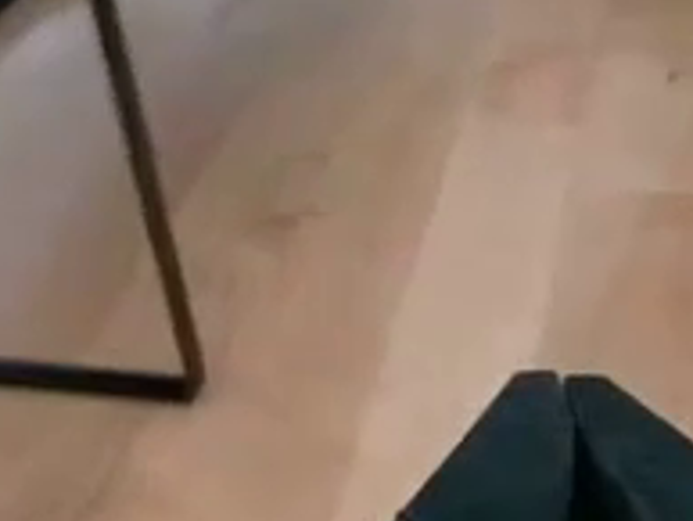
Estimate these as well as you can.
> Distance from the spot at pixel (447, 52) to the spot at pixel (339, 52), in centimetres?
Roughly 4.9 cm
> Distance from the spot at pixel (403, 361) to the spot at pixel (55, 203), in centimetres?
Roughly 16.6 cm
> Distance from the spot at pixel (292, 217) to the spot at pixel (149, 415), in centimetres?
Roughly 10.7 cm
